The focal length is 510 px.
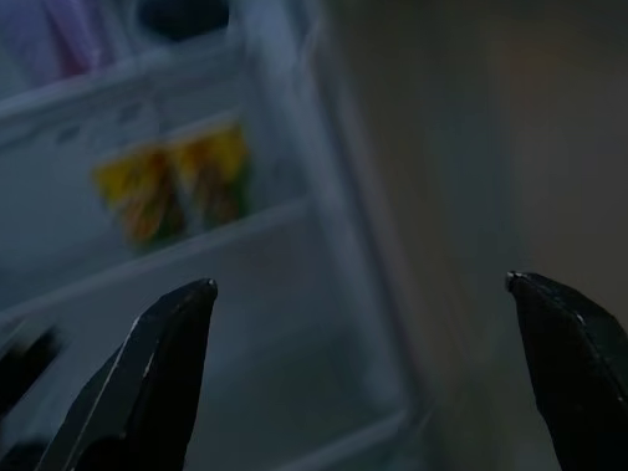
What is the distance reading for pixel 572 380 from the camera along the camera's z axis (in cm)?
8.3

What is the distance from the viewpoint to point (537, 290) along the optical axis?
0.099 meters

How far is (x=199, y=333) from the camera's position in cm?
10.2

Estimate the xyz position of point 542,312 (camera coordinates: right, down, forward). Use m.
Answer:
(0.044, 0.015, 0.096)

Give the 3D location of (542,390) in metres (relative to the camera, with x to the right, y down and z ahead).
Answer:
(0.043, 0.029, 0.095)

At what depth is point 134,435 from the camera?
7.1 centimetres

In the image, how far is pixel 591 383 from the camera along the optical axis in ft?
0.257

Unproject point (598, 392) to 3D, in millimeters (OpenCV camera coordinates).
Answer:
(43, 24, 77)

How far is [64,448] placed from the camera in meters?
0.067

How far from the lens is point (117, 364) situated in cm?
8.0

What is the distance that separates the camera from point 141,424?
73 millimetres

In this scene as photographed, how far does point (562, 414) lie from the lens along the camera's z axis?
87mm
